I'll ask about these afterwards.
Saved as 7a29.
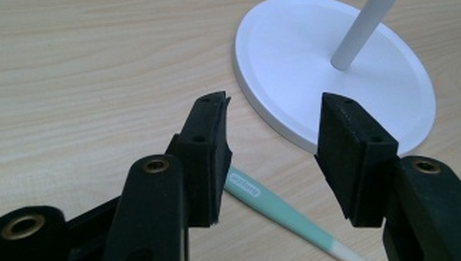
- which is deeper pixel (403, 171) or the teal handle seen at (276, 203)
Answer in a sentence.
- The teal handle seen at (276, 203) is the more distant one.
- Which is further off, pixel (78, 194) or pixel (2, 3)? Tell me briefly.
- pixel (2, 3)
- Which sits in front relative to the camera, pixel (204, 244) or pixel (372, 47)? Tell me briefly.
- pixel (204, 244)
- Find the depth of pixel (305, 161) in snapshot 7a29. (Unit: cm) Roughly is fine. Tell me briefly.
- Estimated at 24 centimetres.
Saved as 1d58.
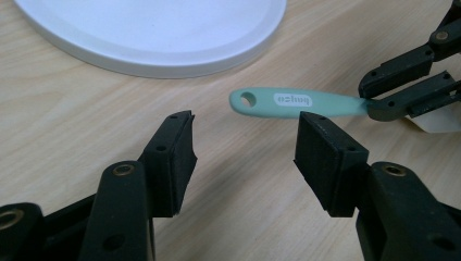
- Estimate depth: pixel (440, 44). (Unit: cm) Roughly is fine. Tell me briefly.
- Depth: 13 centimetres.
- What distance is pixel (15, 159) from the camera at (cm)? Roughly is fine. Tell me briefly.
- Somewhere near 12 centimetres.
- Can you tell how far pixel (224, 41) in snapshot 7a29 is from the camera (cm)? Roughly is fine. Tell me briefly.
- About 30 centimetres from the camera.
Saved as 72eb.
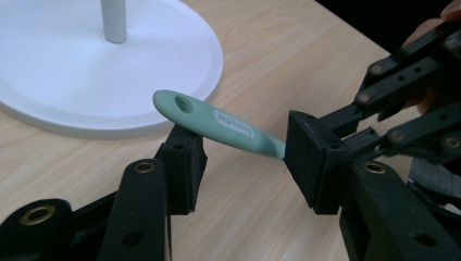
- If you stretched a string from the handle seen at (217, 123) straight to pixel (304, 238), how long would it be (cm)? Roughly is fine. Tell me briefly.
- Somewhere around 13 centimetres.
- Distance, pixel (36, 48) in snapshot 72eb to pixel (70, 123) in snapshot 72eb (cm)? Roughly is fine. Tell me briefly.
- Best guess: 8 centimetres.
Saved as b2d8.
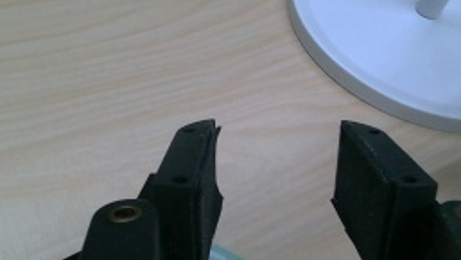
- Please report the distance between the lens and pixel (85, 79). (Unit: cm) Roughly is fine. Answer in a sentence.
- I'd estimate 24 centimetres.
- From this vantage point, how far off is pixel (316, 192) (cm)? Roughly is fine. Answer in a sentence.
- I'd say 21 centimetres.
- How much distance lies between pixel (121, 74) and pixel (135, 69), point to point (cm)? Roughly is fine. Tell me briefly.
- Just about 1 centimetre.
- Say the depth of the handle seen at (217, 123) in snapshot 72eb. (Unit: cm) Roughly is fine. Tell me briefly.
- Approximately 10 centimetres.
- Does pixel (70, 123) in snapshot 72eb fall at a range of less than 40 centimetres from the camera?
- Yes
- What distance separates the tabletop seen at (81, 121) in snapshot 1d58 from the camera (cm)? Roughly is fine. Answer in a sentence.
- I'd estimate 13 centimetres.
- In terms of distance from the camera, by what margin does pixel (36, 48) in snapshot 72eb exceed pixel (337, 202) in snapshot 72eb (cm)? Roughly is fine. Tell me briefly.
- 10 centimetres farther.
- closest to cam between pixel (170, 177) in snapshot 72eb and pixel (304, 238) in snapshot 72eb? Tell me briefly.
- Pixel (170, 177) in snapshot 72eb, by the look of it.
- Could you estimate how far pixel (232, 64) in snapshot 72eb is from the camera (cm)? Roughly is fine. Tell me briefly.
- 26 centimetres from the camera.
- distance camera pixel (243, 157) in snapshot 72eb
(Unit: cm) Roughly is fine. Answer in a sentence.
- It's 20 centimetres away.
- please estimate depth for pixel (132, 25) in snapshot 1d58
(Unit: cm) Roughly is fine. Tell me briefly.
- 15 centimetres.
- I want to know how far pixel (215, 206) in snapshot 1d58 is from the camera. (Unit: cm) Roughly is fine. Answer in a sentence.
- Its depth is about 13 centimetres.
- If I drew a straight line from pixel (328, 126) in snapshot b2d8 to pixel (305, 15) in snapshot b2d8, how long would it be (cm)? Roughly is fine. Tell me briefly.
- About 9 centimetres.
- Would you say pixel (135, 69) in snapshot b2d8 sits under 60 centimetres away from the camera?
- Yes
